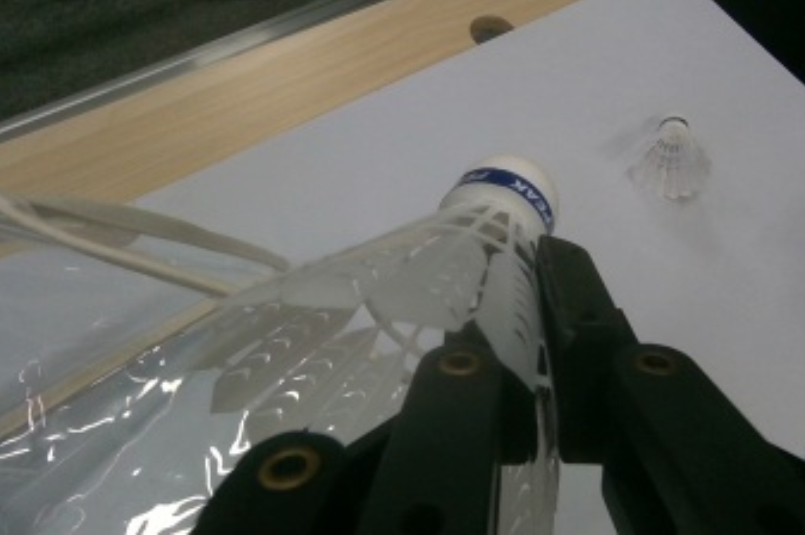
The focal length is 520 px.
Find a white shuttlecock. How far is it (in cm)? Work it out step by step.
Pixel: (670, 170)
Edges: (645, 143), (703, 176)
Apparent span = sqrt((703 - 645)^2 + (176 - 143)^2) = 67 px
Actual span: about 5.9 cm
Distance from the camera = focal length * actual span / apparent span = 520 * 5.9 / 67 = 45.8 cm
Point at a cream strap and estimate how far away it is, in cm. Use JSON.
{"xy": [39, 216], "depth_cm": 16.0}
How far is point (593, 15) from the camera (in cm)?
52.3
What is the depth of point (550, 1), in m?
0.553
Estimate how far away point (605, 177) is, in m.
0.445
